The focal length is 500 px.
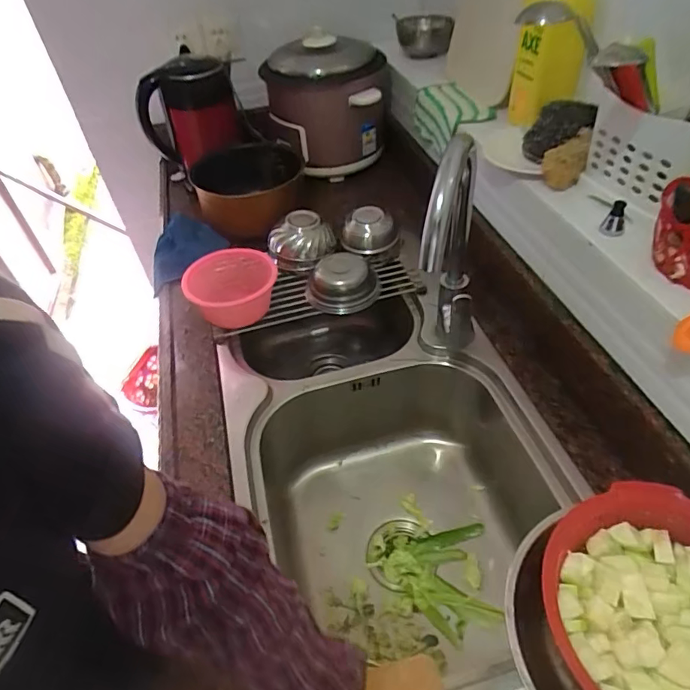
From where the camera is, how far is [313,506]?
812 mm

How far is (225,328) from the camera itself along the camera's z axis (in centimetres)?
81.9

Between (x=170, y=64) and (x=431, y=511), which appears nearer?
(x=431, y=511)

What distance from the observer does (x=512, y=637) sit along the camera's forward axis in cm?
44.0

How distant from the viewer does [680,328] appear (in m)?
0.469

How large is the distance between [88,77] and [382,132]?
629 mm

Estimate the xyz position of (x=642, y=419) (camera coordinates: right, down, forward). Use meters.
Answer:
(0.336, 0.084, 0.560)

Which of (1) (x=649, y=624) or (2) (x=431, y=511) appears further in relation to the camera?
(2) (x=431, y=511)

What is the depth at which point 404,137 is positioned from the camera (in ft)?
3.371

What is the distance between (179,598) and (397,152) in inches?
37.06

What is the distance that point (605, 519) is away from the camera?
490mm

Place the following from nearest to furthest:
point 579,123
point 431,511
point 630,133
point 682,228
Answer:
1. point 682,228
2. point 630,133
3. point 579,123
4. point 431,511

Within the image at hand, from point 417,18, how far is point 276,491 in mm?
1007

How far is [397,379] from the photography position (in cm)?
78.8

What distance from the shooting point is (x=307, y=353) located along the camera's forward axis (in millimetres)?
1042

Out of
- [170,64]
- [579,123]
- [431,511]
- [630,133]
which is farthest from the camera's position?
[170,64]

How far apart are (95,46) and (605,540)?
47.82 inches

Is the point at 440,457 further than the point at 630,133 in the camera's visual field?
Yes

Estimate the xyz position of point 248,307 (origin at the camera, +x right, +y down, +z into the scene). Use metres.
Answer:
(-0.159, -0.061, 0.818)

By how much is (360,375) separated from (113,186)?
890 millimetres

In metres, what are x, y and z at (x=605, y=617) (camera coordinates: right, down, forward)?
(0.234, 0.245, 0.446)

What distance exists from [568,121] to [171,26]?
87.5 cm

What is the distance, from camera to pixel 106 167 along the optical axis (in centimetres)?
121.4
